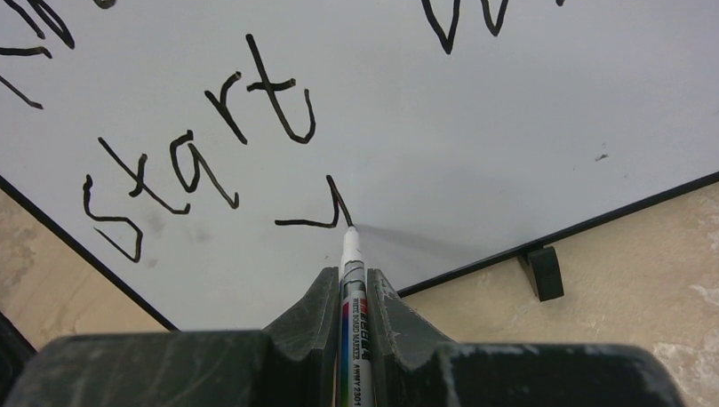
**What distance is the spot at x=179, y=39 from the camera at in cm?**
About 15.3 centimeters from the camera.

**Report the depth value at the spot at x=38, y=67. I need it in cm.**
It's about 15.7 centimeters away.

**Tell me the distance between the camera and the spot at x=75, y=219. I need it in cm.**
Estimated at 19.6 centimeters.

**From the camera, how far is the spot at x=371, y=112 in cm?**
About 16.9 centimeters from the camera.

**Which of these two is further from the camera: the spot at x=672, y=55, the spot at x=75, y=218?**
The spot at x=75, y=218 is the more distant one.

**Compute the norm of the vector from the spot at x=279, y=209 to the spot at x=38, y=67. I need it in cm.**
Close to 11.4 centimeters.

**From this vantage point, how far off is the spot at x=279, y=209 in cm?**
Around 19.5 centimeters.

